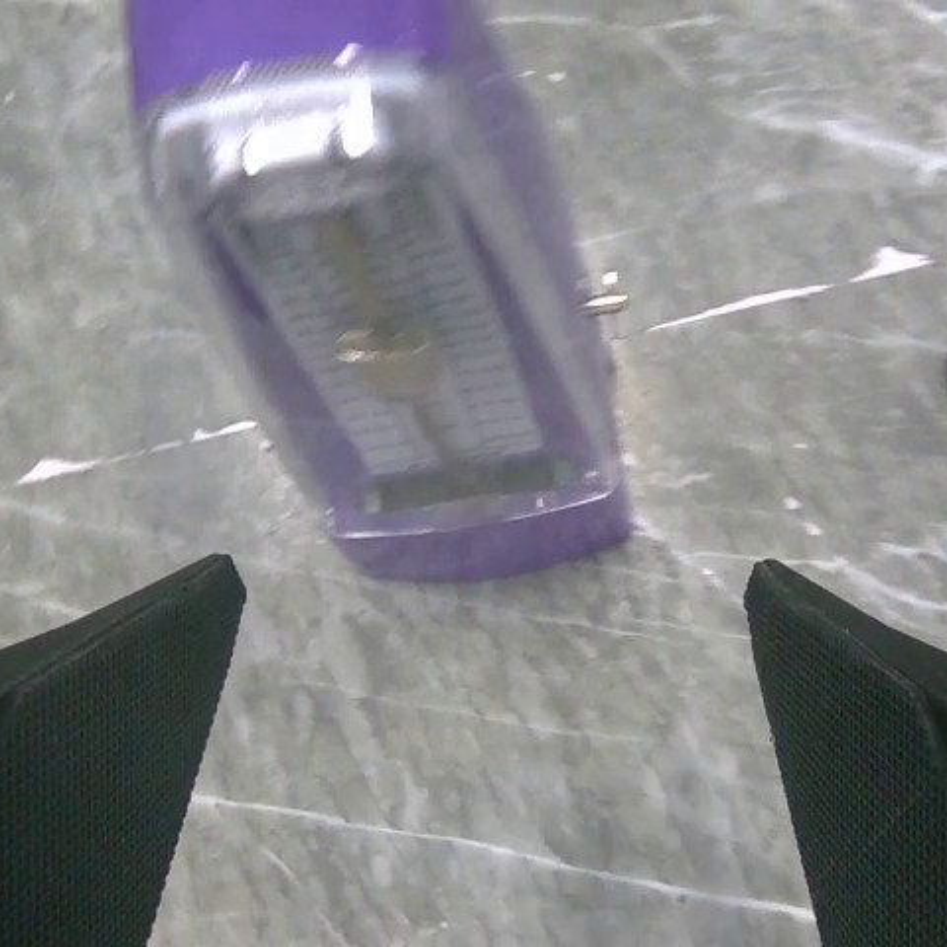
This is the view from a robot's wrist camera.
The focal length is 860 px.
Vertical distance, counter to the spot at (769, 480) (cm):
0.0
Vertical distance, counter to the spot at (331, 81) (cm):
19.6
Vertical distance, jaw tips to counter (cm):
13.4
